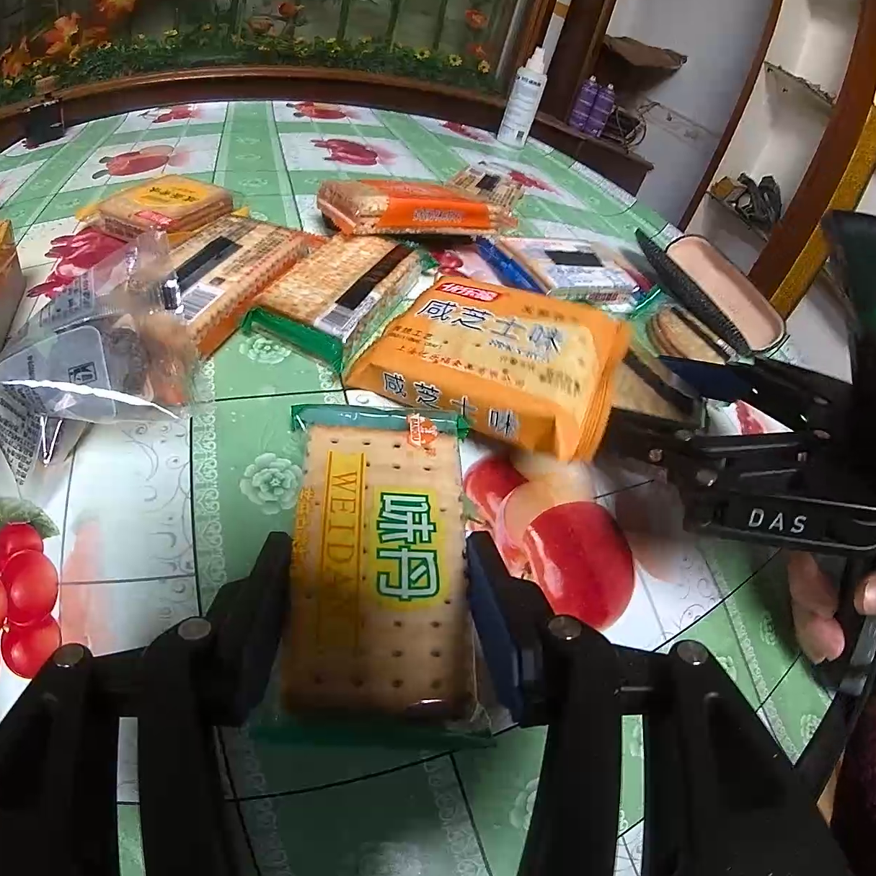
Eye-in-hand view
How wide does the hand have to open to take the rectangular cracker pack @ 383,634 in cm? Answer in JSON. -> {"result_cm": 4.5}
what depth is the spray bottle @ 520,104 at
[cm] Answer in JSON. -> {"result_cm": 50.4}
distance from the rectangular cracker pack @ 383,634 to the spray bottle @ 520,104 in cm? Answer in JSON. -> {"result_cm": 69.5}
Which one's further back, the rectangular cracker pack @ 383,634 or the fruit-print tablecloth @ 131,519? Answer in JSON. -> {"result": "fruit-print tablecloth"}
